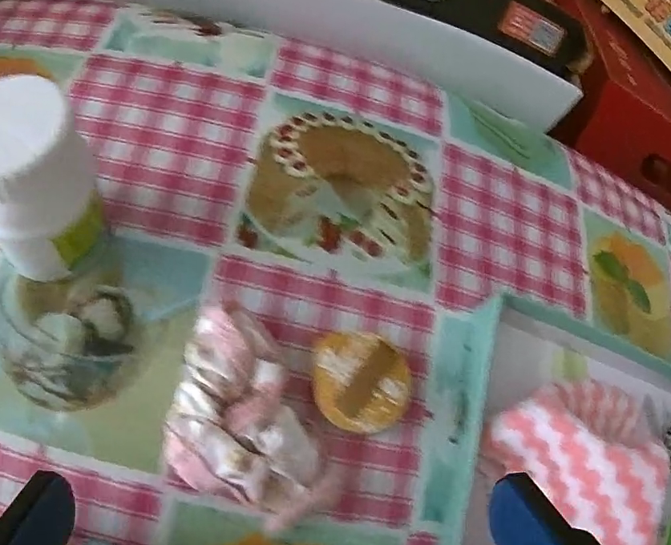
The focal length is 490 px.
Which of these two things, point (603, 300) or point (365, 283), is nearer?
point (365, 283)

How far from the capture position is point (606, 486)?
18.5 centimetres

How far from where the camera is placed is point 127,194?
25.2cm

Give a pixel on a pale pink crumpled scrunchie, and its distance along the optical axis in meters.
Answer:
[245,427], 0.201 meters

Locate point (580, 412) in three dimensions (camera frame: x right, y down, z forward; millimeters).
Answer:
(140, 73, 245)

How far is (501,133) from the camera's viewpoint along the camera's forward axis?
35.5cm

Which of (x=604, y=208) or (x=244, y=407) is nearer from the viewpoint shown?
(x=244, y=407)

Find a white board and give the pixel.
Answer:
[336,26]

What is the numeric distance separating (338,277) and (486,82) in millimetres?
237

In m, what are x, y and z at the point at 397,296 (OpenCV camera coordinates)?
(0.034, 0.013, 0.273)

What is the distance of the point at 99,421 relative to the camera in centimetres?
20.2

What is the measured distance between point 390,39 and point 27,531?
1.275ft

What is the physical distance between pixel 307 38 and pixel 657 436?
0.404 metres

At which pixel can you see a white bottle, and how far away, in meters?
(24, 178), 0.143 meters

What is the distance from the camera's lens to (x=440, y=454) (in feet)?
0.798

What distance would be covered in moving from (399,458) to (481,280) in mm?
121

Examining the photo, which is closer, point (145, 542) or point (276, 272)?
point (145, 542)

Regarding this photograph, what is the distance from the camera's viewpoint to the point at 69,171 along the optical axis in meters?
0.163

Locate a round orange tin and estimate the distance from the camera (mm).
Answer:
[361,383], 229 mm

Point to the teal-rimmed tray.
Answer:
(464,395)

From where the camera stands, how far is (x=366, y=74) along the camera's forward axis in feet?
1.102

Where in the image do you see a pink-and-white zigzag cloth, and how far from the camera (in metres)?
(585, 467), 0.194 metres

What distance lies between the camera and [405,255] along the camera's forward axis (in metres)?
0.285
